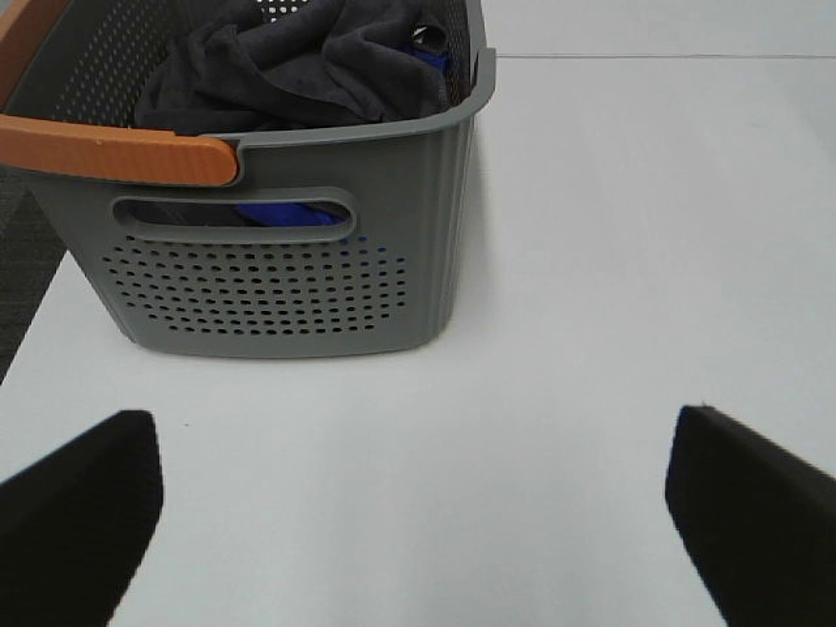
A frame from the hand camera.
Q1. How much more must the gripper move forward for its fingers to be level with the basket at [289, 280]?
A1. Along the tool axis, the basket at [289, 280] sits beyond the tool tip by 24.3 cm.

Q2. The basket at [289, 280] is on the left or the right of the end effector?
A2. Aligning the TCP with the basket at [289, 280] requires a shift to the left.

